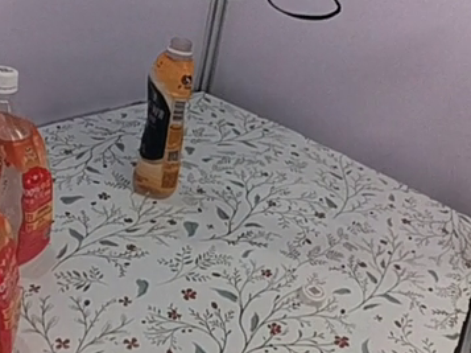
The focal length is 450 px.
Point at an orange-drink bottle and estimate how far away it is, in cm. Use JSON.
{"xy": [168, 83], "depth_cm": 52.6}
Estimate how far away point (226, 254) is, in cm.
52.9
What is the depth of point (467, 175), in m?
0.78
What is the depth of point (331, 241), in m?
0.59
